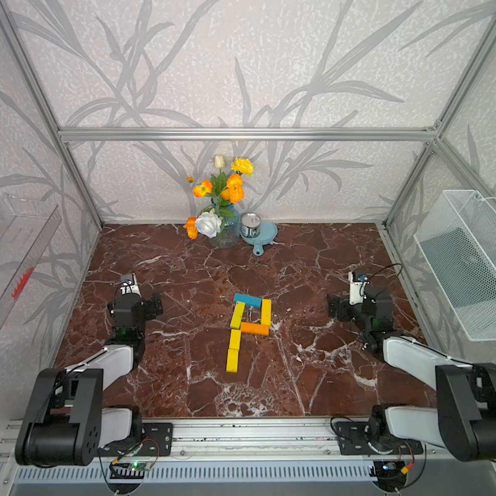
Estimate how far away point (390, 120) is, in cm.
95.6
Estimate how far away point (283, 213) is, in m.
1.244
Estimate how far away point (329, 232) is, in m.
1.209
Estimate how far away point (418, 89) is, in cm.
87.9
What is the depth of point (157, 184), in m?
1.137
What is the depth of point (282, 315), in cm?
97.3
